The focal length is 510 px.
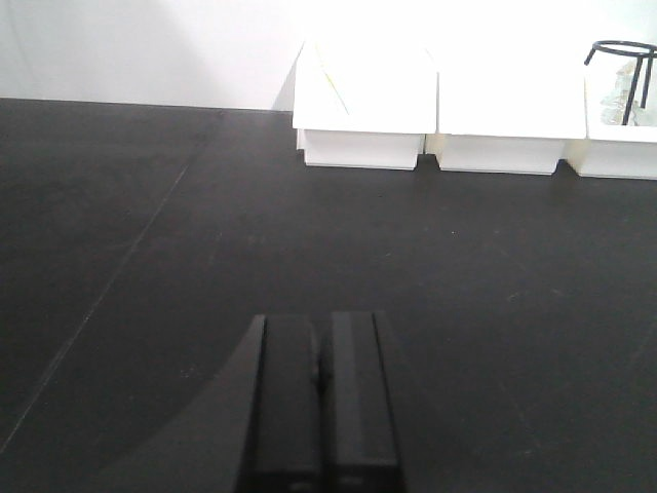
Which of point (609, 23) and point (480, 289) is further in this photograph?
point (609, 23)

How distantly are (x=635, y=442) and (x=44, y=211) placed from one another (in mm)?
504

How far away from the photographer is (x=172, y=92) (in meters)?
0.777

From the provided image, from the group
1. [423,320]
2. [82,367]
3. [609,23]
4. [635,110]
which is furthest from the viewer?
[609,23]

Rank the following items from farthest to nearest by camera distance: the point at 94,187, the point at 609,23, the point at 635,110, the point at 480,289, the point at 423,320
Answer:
the point at 609,23, the point at 635,110, the point at 94,187, the point at 480,289, the point at 423,320

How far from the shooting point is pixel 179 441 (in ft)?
0.232

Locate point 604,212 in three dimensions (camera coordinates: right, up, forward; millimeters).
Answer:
(287, 13, 516)

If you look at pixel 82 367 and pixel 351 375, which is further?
pixel 82 367

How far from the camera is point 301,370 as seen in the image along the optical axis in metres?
0.093

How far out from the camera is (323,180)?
562 millimetres

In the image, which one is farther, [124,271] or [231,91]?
[231,91]

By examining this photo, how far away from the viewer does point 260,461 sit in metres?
0.072

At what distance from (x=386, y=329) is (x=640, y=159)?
577mm

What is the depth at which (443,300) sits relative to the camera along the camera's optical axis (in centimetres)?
38.5

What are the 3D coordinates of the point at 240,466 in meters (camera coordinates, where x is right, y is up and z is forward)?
(-0.010, -0.031, 0.064)

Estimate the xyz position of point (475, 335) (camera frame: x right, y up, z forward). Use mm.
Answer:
(108, -77, 353)

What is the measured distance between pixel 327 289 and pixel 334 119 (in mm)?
226

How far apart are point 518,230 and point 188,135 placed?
0.429 m

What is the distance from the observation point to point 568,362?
33.4 centimetres

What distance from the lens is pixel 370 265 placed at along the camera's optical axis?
0.421m

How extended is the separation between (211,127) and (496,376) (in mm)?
512

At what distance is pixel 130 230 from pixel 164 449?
0.422 m

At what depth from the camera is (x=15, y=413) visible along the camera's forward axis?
0.939ft
